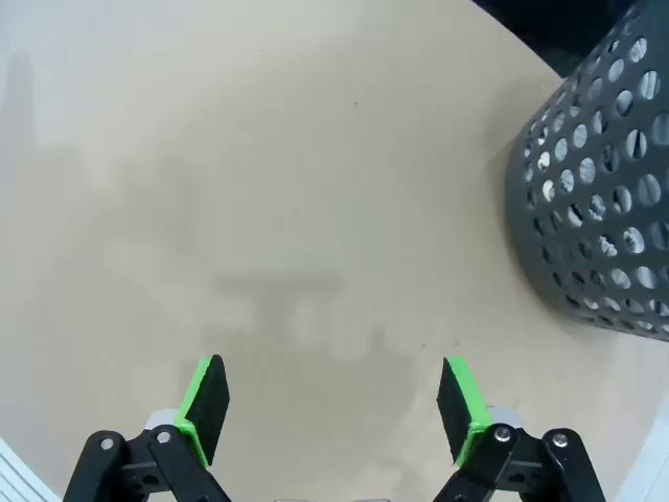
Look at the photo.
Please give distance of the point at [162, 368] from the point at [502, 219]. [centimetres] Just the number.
27.3

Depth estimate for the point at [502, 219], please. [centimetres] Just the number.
28.1

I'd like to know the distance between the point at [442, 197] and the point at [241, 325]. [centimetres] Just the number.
17.0

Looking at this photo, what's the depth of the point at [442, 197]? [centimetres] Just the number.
27.3

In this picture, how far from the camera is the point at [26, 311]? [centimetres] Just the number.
20.7

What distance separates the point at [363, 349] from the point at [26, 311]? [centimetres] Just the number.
24.7

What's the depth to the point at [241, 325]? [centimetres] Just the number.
23.7

